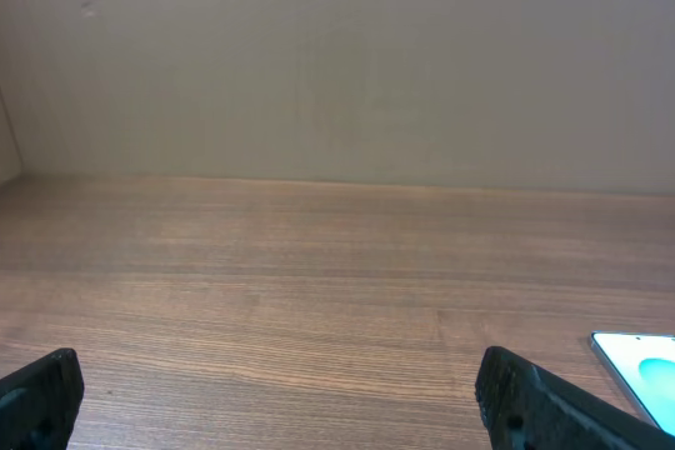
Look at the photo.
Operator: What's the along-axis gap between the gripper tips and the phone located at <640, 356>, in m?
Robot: 0.164 m
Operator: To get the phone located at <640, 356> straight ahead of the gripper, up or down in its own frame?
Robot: down
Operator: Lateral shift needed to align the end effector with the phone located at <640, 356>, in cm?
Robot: right by 27.7 cm
